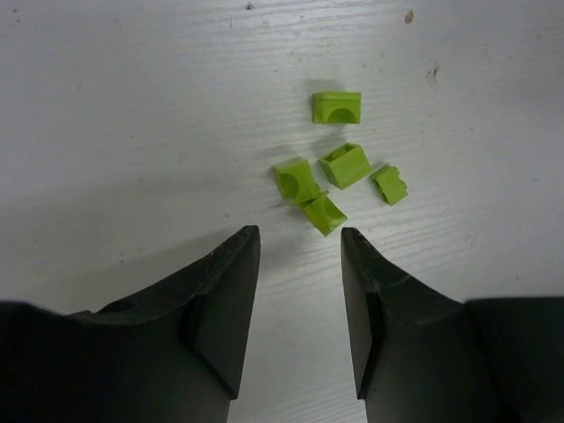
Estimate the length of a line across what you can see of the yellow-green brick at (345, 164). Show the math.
Actual span ≈ 1.7 cm
Edge pixels: (335, 148), (356, 181)
Apparent span = √((356 - 335)² + (181 - 148)²) = 39 px
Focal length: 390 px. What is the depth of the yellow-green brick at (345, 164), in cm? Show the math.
Depth = focal length · actual span / apparent span = 390 · 1.7 / 39 = 17.0 cm
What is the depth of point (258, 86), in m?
0.159
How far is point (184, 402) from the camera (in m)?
0.070
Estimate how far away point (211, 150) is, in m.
0.159
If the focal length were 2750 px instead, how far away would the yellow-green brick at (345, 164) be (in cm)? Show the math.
Depth = focal length · actual span / apparent span = 2750 · 1.7 / 39 = 119.9 cm
